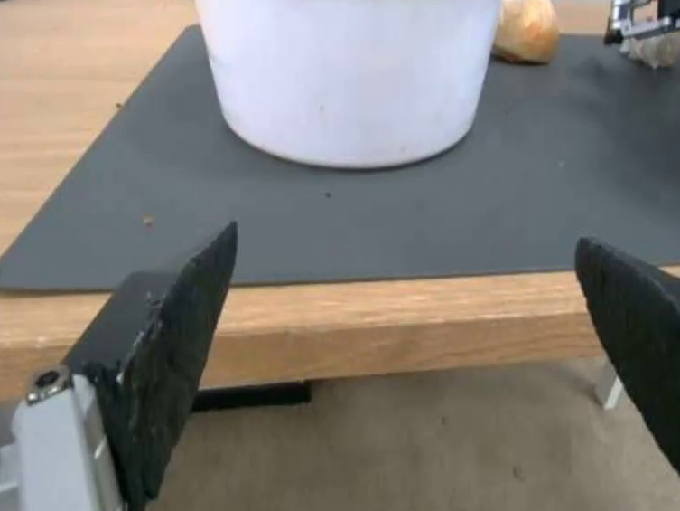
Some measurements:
What's the range from the camera to point column 236, row 363?
[A] 34 mm [B] 104 mm [C] 59 mm [D] 183 mm
Answer: D
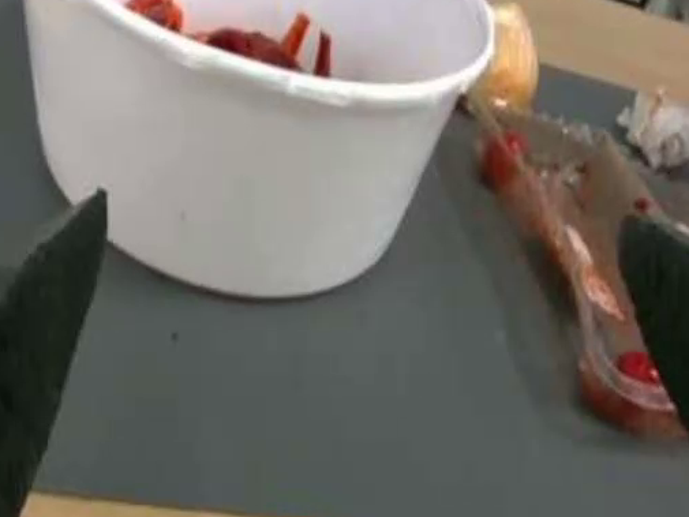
What's the range from the camera to point column 4, row 101?
[A] 461 mm [B] 328 mm
Answer: B
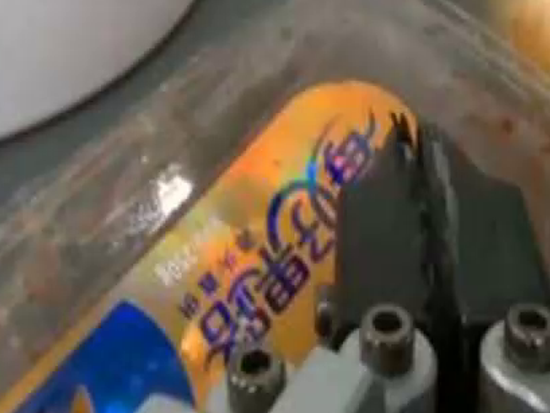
What's the range from the camera to point column 498, row 0?
[A] 62 mm [B] 183 mm [C] 89 mm [D] 128 mm
Answer: B
